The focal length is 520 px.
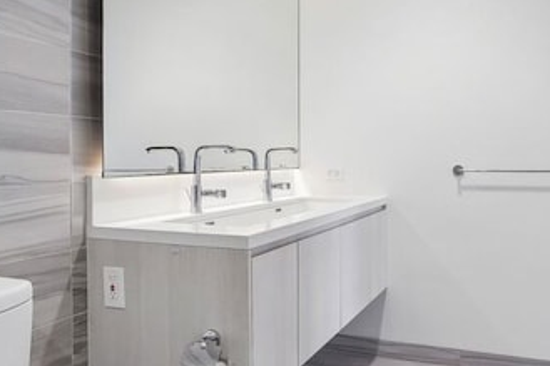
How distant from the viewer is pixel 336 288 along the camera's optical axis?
214 centimetres

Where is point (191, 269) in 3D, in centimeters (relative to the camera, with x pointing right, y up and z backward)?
(-24, -25, -158)

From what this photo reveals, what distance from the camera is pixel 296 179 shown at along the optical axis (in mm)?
2970

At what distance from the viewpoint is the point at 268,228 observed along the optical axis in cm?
163

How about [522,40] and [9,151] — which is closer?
[9,151]

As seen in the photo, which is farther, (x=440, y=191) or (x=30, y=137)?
(x=440, y=191)

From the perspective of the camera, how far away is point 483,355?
2.59 meters

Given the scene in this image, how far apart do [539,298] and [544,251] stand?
23 cm

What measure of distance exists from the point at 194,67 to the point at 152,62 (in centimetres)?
28

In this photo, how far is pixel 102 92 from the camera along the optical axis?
5.75 ft

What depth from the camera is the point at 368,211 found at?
251 centimetres

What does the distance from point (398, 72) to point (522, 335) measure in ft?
4.84

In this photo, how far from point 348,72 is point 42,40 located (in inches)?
66.5

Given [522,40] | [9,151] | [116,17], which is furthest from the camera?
[522,40]

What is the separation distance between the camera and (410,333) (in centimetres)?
276

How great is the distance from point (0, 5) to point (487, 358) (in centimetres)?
252

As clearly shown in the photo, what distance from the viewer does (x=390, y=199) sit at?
278 centimetres

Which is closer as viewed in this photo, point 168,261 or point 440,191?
point 168,261

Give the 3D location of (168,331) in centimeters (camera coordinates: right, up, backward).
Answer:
(-31, -44, -162)

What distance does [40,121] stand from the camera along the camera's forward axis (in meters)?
1.57

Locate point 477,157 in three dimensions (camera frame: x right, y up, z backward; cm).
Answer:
(103, 13, -256)

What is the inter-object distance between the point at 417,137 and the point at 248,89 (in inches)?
36.0

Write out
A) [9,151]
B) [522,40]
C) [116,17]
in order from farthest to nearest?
[522,40]
[116,17]
[9,151]
